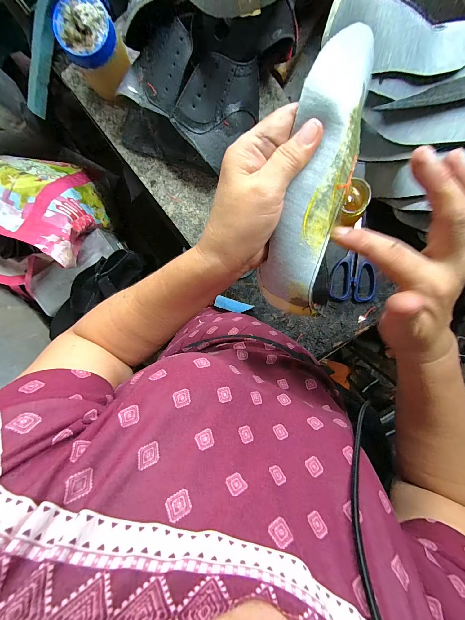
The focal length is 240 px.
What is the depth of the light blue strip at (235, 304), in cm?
44.0
